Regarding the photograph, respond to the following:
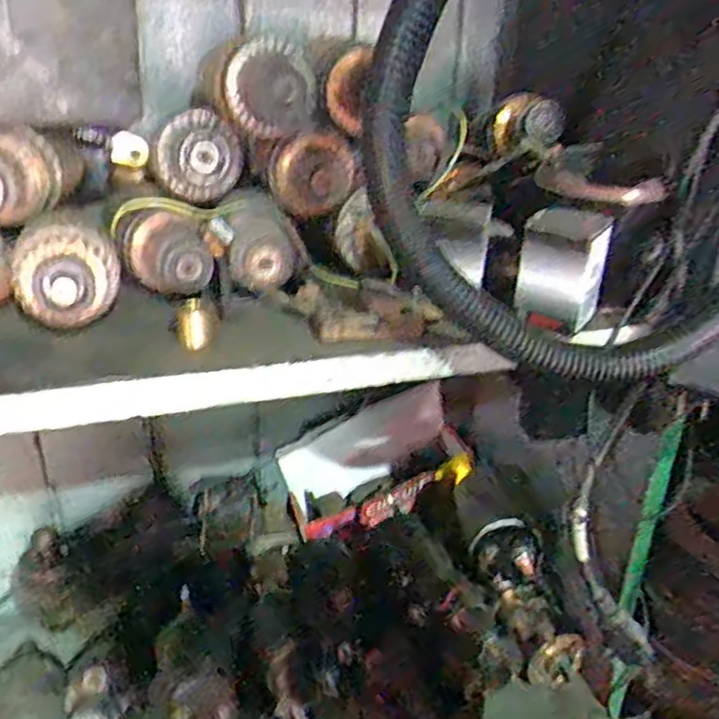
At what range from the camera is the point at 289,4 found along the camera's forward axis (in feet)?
1.609

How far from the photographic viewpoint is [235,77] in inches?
13.56

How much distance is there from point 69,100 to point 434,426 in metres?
0.471

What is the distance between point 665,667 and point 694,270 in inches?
12.28

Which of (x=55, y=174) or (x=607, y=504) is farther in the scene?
(x=607, y=504)

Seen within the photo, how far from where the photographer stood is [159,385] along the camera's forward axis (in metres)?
0.293

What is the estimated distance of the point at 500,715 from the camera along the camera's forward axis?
497mm

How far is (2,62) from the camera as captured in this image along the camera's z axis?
0.334 m

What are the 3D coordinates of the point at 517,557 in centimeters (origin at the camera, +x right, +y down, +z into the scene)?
(11.0, 13.8, 46.5)

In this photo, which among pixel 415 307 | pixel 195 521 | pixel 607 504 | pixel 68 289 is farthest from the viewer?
pixel 195 521

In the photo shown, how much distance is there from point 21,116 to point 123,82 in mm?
64

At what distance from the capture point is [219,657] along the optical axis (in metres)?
0.481

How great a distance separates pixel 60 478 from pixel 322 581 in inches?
9.99

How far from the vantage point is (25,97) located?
348 millimetres

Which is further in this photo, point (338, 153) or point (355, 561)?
point (355, 561)

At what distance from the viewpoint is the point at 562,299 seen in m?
0.344

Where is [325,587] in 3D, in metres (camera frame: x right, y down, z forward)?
(-0.027, 0.179, 0.524)

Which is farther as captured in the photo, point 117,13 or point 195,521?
point 195,521

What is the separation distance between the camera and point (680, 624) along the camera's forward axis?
48.8cm

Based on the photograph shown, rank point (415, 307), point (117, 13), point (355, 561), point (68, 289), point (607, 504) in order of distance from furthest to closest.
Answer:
point (355, 561) > point (607, 504) > point (117, 13) > point (415, 307) > point (68, 289)

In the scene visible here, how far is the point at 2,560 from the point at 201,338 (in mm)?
395

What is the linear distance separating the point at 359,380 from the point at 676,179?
0.204 metres

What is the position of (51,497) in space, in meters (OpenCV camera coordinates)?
(-0.267, 0.119, 0.578)
